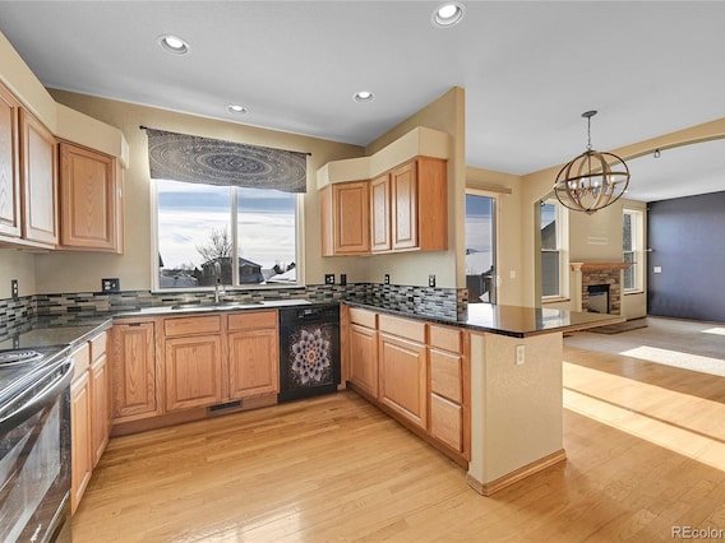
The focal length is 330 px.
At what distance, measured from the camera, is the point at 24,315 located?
7.70ft

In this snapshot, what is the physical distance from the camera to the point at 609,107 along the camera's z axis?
3.26 meters

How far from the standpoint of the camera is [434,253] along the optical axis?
302 centimetres

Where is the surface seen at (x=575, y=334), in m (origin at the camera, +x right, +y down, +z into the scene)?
(3.94, 1.18, 6.32)

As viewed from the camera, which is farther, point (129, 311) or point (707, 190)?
point (707, 190)

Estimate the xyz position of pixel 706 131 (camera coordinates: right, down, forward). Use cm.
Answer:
(354, -145, 358)

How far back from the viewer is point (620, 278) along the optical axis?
7034mm

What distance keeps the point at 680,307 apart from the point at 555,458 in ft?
26.5

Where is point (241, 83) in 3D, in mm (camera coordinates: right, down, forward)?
(-997, -1542, 2623)

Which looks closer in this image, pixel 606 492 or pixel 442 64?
pixel 606 492

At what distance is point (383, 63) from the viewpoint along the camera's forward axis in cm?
241

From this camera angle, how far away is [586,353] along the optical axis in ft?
16.2

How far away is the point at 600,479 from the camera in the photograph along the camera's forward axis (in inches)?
82.1

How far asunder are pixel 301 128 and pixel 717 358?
6199 millimetres

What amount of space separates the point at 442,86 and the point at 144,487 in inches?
140

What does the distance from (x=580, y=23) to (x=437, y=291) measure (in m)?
2.05

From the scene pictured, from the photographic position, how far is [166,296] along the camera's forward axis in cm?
303

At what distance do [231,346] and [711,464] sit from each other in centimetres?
355

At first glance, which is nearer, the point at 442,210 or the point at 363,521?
the point at 363,521

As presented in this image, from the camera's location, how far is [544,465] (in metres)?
2.20

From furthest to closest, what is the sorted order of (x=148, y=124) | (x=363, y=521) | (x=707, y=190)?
(x=707, y=190) → (x=148, y=124) → (x=363, y=521)

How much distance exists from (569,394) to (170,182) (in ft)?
14.9

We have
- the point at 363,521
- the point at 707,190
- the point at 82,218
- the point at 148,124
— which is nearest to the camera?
the point at 363,521
